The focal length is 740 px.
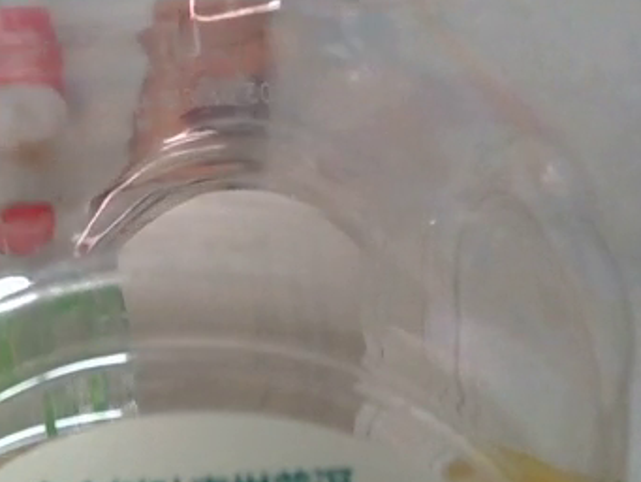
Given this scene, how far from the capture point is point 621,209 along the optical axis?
0.35m

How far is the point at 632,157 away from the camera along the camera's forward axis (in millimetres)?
360

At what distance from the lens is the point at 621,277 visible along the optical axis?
0.34 metres

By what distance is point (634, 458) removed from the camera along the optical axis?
311 millimetres

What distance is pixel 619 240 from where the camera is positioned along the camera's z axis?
0.34m
